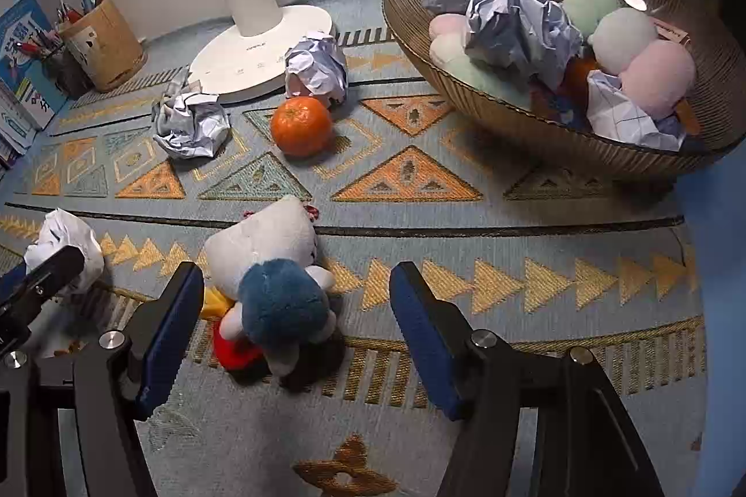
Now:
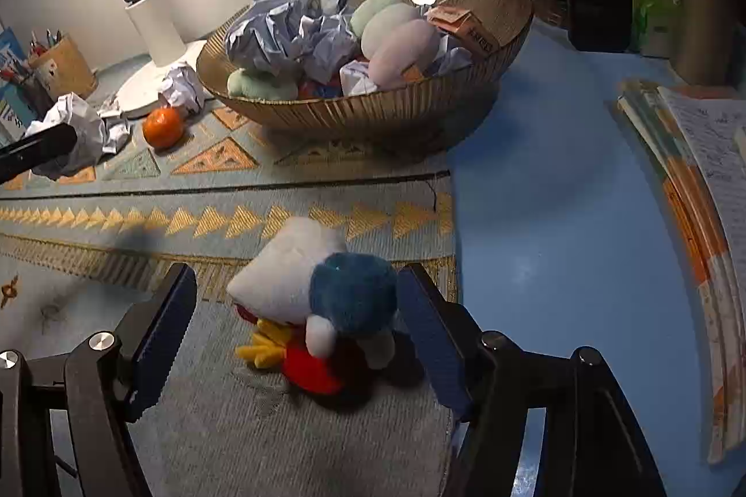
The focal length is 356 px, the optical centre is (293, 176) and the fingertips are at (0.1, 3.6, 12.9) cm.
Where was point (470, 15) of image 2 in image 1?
[689, 39]
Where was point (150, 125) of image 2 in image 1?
[287, 122]
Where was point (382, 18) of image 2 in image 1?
[624, 24]
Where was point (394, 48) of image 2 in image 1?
[663, 73]
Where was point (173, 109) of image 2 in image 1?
[315, 99]
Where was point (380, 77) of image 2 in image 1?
[652, 107]
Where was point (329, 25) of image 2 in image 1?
[555, 15]
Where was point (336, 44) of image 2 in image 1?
[571, 42]
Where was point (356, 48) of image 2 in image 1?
[588, 51]
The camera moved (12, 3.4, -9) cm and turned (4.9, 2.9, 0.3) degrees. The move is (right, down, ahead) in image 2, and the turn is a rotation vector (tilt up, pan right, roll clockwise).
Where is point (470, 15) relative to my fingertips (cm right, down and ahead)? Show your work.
Match in image 1: (689, 39)
Lens distortion: too large to triangulate
Estimated depth ≈ 20.7 cm
Right of the camera ≈ 12.4 cm
Down from the camera ≈ -11.2 cm
From the fingertips = (right, down, depth) - fingertips = (12.4, -11.2, 20.7) - (0.1, 3.6, 12.9) = (12.3, -14.8, 7.8) cm
If I closed now, would that point be between the fingertips? no
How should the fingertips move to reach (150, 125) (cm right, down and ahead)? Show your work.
Match in image 1: (287, 122)
Lens distortion: too large to triangulate
Estimated depth ≈ 31.3 cm
Right of the camera ≈ -13.5 cm
Down from the camera ≈ -4.8 cm
From the fingertips = (right, down, depth) - fingertips = (-13.5, -4.8, 31.3) - (0.1, 3.6, 12.9) = (-13.6, -8.4, 18.4) cm
If I closed now, would that point be between the fingertips? no
